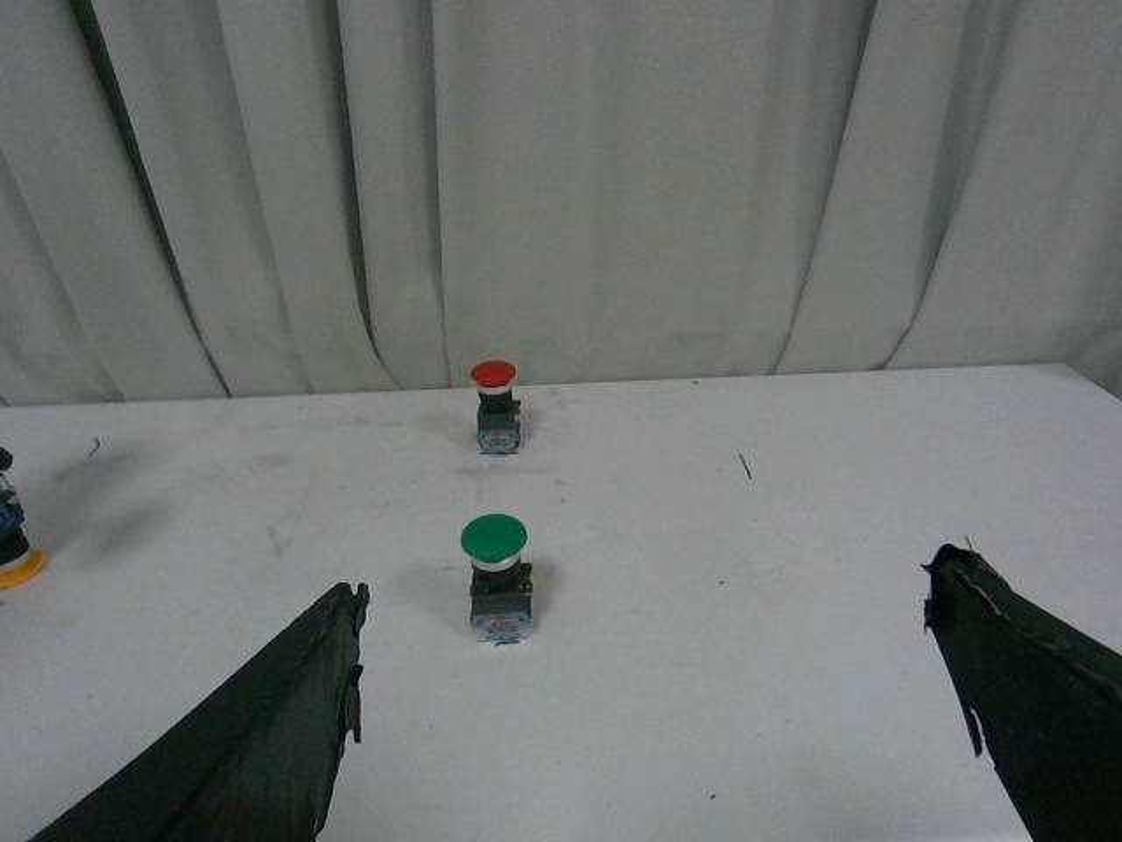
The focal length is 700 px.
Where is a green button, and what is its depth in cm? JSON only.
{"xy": [493, 539], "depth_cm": 41.8}
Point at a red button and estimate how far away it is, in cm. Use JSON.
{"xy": [497, 372], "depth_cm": 61.6}
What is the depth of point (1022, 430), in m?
0.657
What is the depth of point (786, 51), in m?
0.566
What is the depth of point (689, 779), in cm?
36.9
